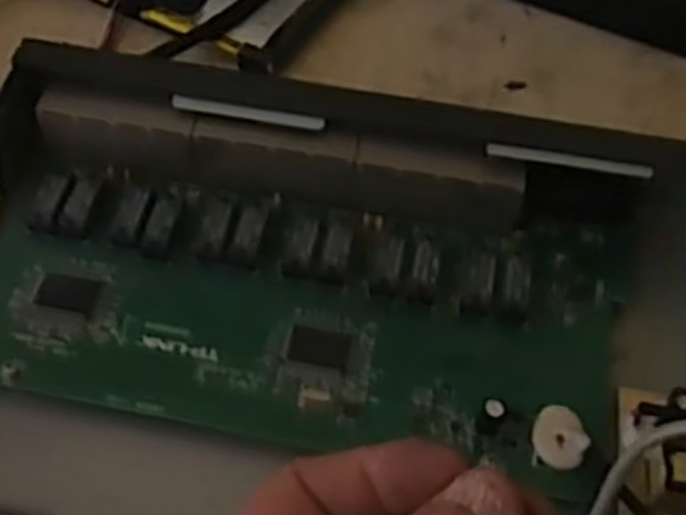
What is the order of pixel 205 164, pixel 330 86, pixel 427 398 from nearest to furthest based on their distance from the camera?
pixel 427 398 < pixel 205 164 < pixel 330 86

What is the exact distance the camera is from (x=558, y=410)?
12.05 inches

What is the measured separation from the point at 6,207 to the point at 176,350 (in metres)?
0.088

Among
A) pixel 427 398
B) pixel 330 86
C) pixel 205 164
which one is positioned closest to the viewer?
pixel 427 398

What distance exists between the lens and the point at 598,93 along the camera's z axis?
0.409 metres

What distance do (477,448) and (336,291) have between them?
7.2cm

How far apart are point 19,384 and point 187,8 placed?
18.6cm

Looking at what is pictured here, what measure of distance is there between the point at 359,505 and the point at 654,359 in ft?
0.536

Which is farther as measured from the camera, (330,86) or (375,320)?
(330,86)

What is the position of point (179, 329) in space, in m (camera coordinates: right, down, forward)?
(-0.055, 0.024, 0.321)

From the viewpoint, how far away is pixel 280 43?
40.9 cm

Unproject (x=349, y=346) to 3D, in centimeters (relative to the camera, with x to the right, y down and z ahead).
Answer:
(0.2, 3.0, 32.0)

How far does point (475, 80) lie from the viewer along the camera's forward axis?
1.350 ft

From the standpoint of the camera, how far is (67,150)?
1.146ft

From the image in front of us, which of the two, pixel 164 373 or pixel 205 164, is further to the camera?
pixel 205 164

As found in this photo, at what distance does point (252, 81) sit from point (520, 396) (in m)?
0.167

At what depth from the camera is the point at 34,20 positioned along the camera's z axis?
1.366ft

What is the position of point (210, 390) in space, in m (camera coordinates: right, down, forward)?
(-0.043, 0.043, 0.308)

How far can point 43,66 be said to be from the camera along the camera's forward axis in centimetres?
35.0

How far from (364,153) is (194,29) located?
112 millimetres

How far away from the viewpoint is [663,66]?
422 mm

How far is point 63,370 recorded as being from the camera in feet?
1.015
